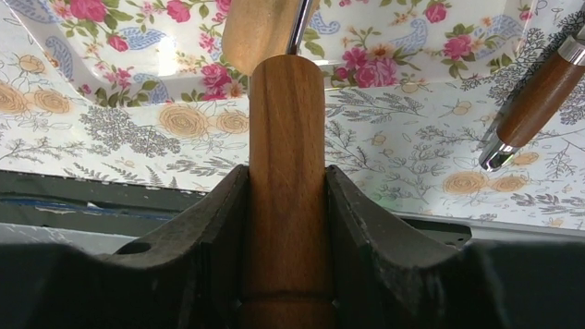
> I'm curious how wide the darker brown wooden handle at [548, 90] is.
25 millimeters
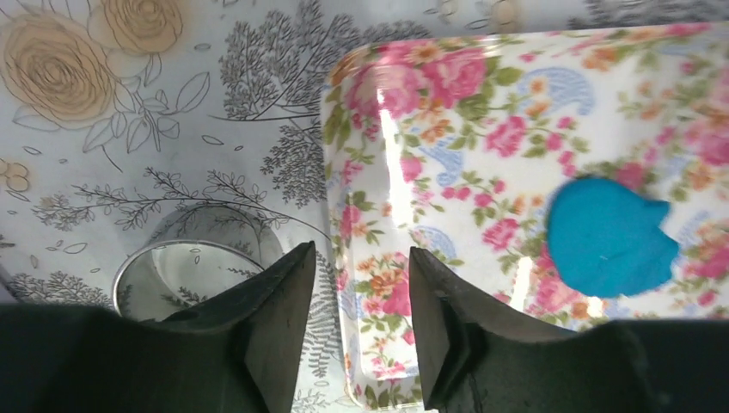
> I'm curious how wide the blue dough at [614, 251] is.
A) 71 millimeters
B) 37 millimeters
A)
